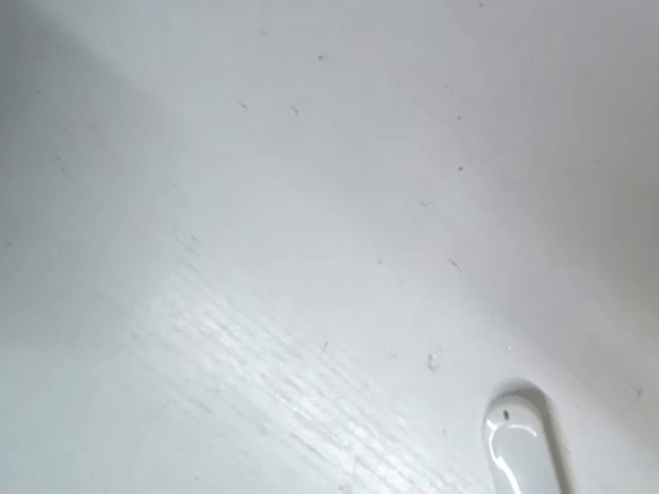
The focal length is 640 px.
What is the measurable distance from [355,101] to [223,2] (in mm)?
38

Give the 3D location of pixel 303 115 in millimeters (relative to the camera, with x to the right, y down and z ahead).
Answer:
(-4, -30, 165)

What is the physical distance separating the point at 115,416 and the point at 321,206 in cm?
8.1

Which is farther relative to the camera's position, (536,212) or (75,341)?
(75,341)

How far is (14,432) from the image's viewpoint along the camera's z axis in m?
0.199

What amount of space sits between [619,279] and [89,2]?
145 mm

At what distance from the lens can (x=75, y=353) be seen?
0.191 metres

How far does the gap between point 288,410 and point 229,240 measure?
0.147 ft

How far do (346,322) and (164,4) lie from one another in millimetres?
85

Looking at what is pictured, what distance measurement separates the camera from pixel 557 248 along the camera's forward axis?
15.0 cm

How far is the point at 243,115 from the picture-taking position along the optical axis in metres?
0.169

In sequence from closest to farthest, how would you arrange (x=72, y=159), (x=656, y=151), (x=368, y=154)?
(x=656, y=151), (x=368, y=154), (x=72, y=159)

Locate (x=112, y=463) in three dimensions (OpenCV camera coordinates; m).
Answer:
(-0.058, 0.057, 0.192)

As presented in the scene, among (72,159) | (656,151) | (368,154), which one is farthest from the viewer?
(72,159)

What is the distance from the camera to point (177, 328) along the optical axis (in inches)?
7.14

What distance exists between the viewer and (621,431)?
0.151 meters

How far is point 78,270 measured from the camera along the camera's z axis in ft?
0.613

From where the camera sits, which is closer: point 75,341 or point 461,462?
point 461,462

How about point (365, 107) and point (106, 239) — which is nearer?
point (365, 107)

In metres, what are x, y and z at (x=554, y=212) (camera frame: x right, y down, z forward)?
(0.056, -0.008, 0.149)

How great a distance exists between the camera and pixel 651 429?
148mm

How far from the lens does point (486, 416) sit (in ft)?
0.518

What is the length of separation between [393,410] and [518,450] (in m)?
0.034
